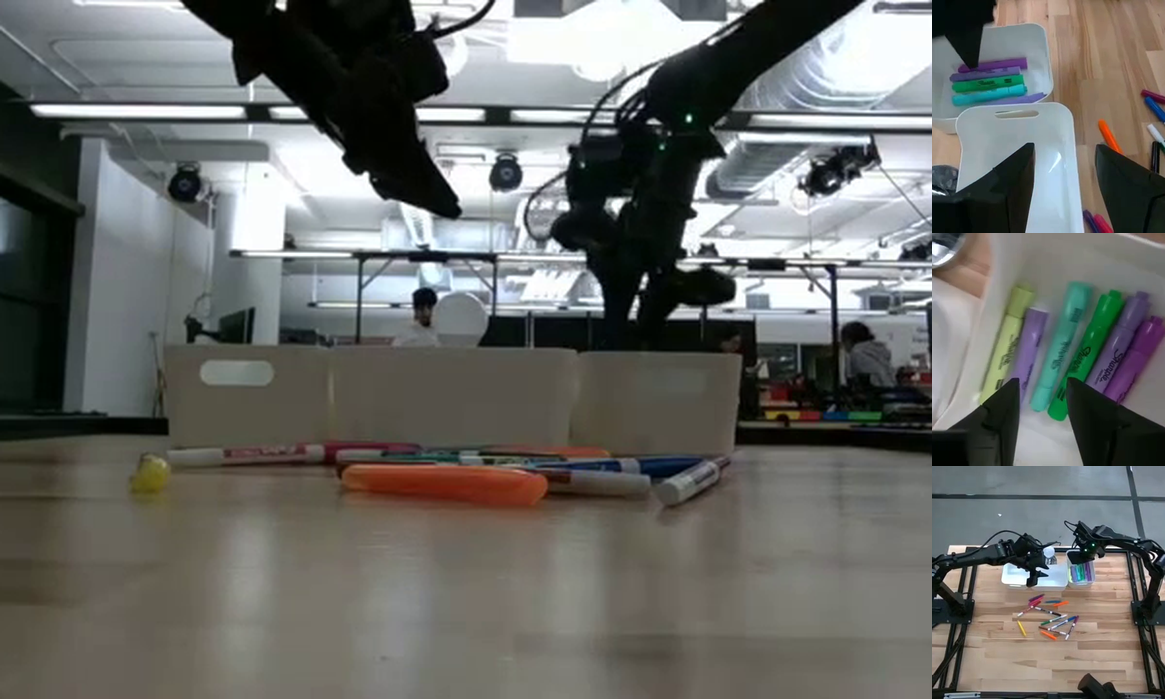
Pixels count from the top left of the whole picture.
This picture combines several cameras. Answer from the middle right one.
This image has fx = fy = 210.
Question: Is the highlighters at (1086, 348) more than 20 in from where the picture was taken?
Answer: no

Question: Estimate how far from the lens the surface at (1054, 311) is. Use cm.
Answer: 18.3

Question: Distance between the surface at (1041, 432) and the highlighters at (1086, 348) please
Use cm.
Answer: 10.6

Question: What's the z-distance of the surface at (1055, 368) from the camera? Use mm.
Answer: 181

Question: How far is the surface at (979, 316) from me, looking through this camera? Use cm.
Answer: 14.1

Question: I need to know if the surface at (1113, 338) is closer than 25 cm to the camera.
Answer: yes

